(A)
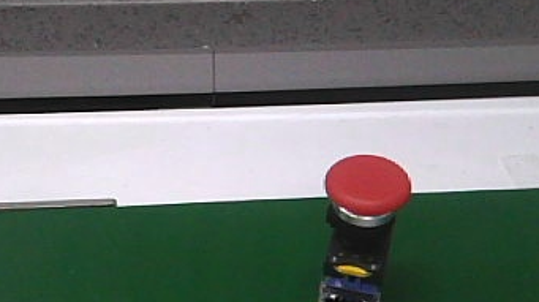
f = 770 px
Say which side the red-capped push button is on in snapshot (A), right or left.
right

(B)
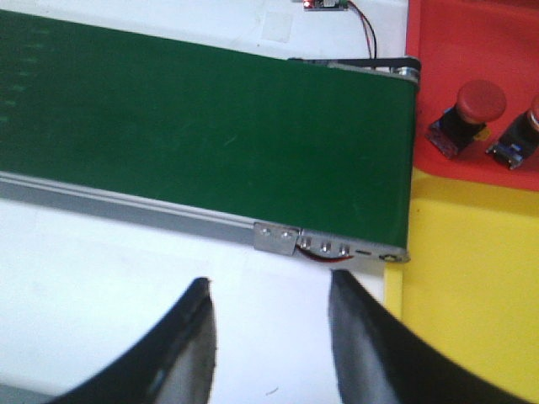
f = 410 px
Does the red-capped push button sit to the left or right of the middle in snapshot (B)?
right

